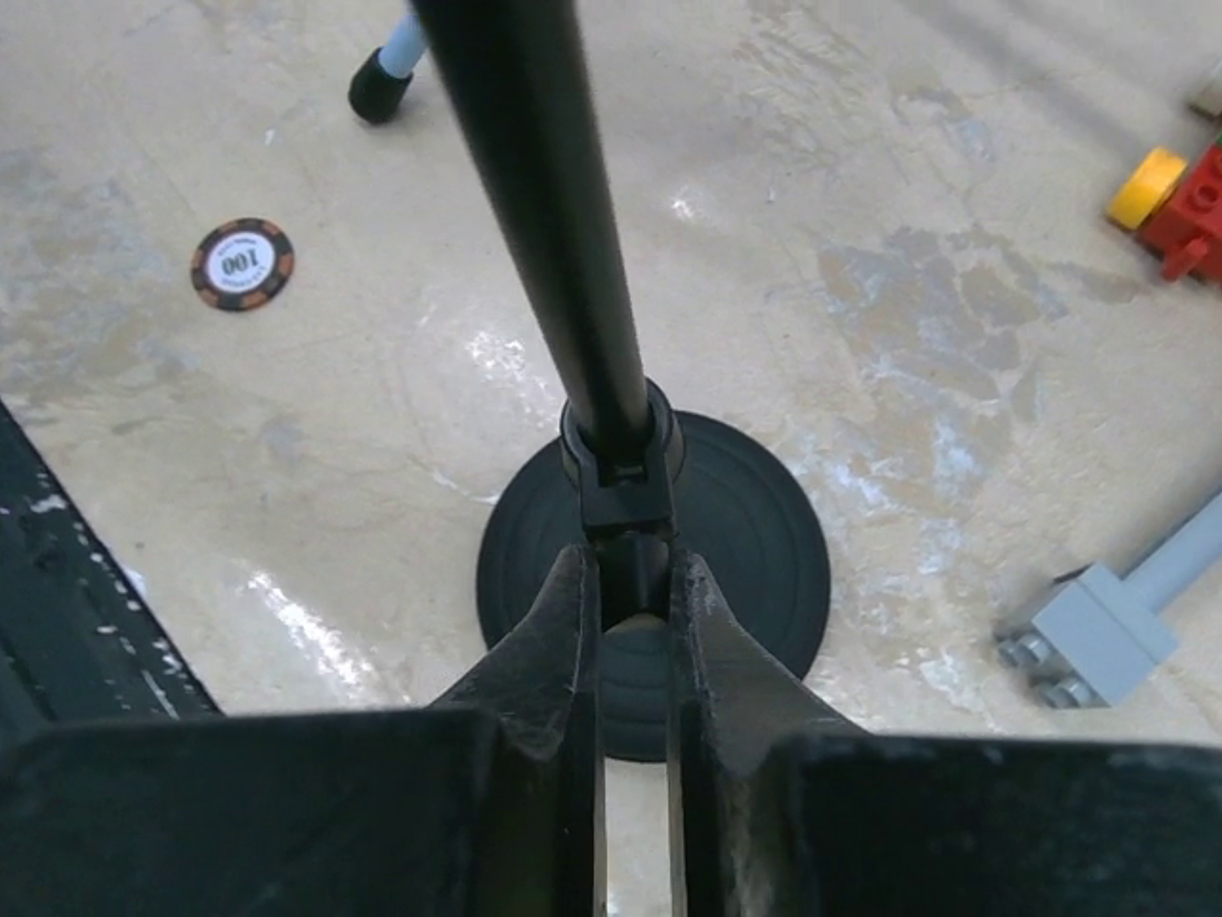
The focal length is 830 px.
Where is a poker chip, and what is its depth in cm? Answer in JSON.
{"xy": [241, 268], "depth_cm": 31.8}
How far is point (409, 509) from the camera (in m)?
0.289
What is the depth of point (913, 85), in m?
0.332
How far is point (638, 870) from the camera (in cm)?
25.2
